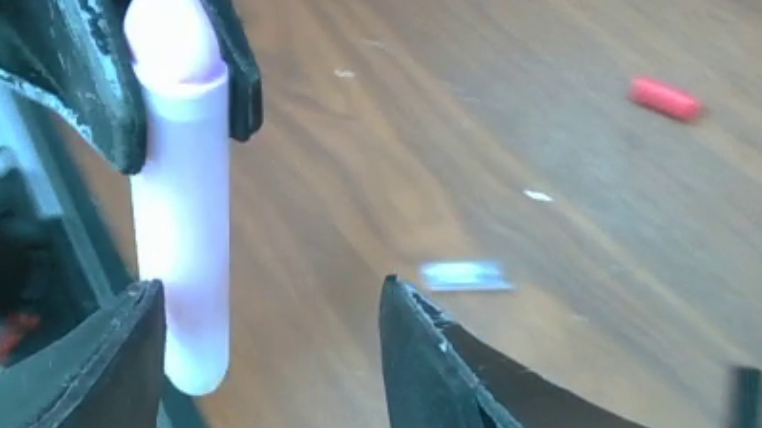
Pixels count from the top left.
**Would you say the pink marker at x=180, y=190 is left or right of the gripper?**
Left

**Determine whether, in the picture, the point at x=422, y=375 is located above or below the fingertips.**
Below

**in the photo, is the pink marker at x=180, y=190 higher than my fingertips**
Yes

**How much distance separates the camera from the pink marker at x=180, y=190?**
Approx. 13.4 cm

